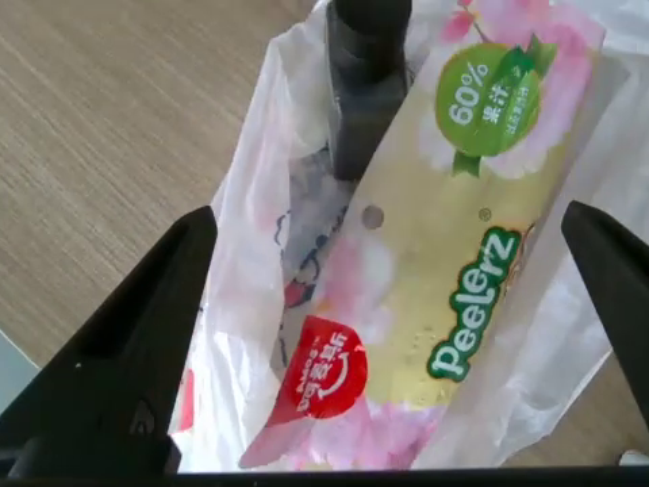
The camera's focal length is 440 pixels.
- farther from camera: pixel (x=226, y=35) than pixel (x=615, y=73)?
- Yes.
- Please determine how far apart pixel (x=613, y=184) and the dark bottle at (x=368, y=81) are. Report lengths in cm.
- 13.4 centimetres.
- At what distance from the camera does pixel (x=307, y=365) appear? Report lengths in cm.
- 14.2 centimetres.
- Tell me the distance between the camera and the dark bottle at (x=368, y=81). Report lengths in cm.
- 20.8 centimetres.
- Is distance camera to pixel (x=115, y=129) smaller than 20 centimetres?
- No.
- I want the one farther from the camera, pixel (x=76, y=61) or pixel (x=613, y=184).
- Pixel (x=76, y=61).
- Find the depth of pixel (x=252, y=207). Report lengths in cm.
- 21.7 centimetres.
